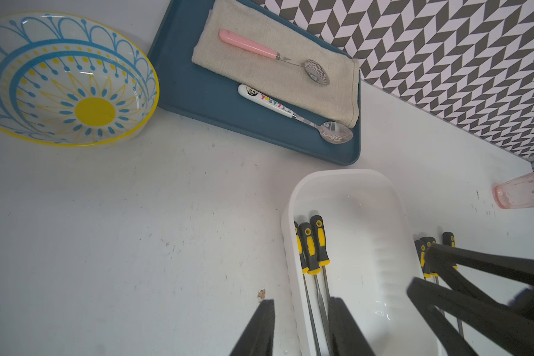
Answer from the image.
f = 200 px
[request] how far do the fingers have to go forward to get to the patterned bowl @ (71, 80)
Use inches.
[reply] approx. 7.3 inches
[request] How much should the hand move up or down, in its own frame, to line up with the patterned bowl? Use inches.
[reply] 3.4 inches up
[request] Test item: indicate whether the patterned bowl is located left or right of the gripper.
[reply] left
